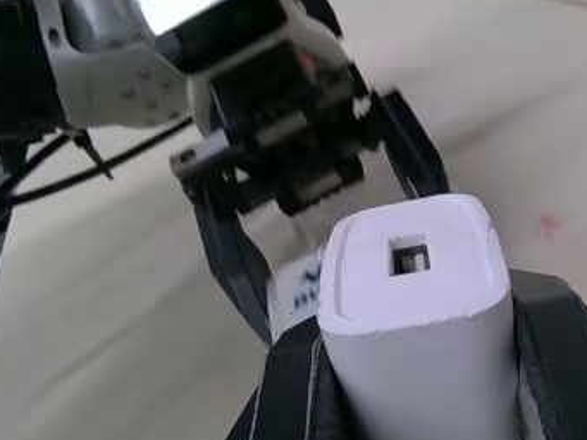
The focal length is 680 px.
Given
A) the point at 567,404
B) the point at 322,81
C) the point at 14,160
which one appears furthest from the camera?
the point at 14,160

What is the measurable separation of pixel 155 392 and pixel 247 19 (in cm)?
13.7

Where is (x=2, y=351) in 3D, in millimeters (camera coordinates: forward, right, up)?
(335, -138, -64)

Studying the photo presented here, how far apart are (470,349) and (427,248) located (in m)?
0.02

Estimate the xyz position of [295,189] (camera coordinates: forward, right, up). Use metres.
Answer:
(0.256, 0.001, 0.011)

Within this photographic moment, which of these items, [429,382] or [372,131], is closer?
[429,382]

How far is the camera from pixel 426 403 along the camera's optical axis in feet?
0.24

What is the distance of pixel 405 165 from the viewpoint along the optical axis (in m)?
0.23

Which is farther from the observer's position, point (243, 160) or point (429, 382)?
point (243, 160)

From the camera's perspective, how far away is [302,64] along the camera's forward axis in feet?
0.73

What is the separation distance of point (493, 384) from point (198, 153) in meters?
0.18

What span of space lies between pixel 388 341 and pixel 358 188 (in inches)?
8.58

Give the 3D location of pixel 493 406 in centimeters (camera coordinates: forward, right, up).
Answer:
(7.2, 2.2, -2.1)

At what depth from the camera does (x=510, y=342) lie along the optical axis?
72 millimetres

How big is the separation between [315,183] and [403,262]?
17.5 cm

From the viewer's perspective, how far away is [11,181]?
1.177 feet

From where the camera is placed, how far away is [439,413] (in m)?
0.07

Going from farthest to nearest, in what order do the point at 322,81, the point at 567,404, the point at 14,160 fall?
the point at 14,160 > the point at 322,81 > the point at 567,404

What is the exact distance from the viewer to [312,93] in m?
0.23

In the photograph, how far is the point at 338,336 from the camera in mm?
72

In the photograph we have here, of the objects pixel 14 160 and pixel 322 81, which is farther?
pixel 14 160

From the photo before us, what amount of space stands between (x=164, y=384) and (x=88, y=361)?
5.4cm

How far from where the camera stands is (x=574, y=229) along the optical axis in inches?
8.27
